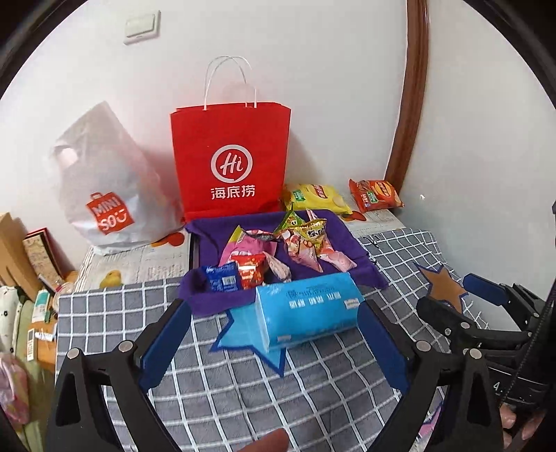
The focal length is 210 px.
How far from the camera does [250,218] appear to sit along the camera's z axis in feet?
1.562

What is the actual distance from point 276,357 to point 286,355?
1.5 centimetres

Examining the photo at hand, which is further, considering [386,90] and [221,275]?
[386,90]

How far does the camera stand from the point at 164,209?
417 mm

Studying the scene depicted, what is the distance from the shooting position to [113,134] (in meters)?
0.254

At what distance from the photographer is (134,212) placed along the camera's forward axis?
0.353 m

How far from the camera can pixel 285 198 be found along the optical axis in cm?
54.2

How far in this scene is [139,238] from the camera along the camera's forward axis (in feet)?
1.315

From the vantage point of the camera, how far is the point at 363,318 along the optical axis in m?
0.101

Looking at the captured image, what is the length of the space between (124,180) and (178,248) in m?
0.186

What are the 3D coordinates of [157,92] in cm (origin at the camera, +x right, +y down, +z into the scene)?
(-26.8, -34.5, 34.9)

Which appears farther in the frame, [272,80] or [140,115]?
[272,80]

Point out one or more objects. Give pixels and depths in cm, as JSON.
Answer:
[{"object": "blue packet", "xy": [221, 280], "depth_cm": 32.9}, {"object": "pink bag", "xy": [247, 247], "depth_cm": 35.9}, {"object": "red packet", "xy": [252, 273], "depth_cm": 32.9}, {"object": "checked cloth", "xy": [313, 382], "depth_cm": 24.5}]

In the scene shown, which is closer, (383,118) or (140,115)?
(140,115)

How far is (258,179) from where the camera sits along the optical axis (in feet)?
1.440

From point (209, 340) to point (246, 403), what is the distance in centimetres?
11.0

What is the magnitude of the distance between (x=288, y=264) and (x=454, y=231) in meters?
0.537

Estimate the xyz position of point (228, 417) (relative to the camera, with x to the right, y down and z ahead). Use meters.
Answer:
(-0.057, 0.222, 0.197)
